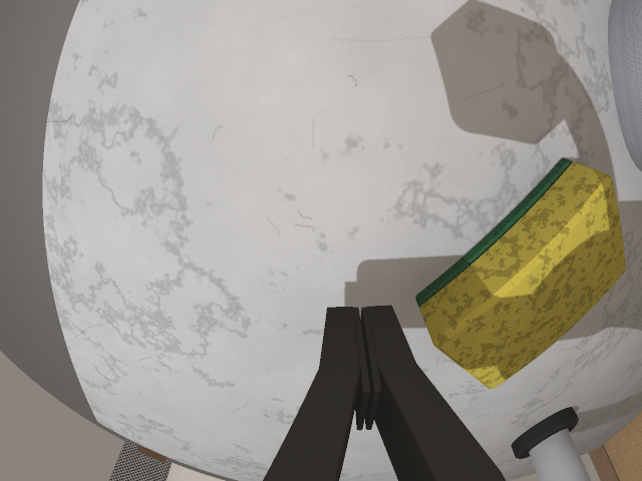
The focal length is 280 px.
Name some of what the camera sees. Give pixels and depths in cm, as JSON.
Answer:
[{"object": "sponge", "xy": [529, 276], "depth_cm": 7.2}]

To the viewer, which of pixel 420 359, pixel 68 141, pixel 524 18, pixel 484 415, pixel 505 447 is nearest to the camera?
pixel 524 18

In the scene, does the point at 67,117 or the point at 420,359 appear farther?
the point at 420,359

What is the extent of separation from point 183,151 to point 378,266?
8.3cm

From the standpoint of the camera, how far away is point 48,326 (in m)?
1.487

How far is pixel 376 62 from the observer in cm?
7.3

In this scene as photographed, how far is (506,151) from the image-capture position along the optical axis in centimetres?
8.3

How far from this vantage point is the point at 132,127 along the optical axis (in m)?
0.081

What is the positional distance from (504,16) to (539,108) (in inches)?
1.44

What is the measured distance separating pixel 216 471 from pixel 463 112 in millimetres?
399

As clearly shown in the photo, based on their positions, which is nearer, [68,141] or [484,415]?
[68,141]

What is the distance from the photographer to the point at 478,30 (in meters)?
0.064

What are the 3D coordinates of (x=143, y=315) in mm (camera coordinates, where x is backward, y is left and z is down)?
(-121, 91, 38)

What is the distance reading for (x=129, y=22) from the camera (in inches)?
2.46

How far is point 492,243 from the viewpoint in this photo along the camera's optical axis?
9.3 centimetres

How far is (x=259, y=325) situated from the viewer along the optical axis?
119 millimetres

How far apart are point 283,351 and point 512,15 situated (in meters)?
0.172

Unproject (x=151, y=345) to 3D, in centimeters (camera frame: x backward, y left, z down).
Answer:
(-13.1, 9.6, 5.9)
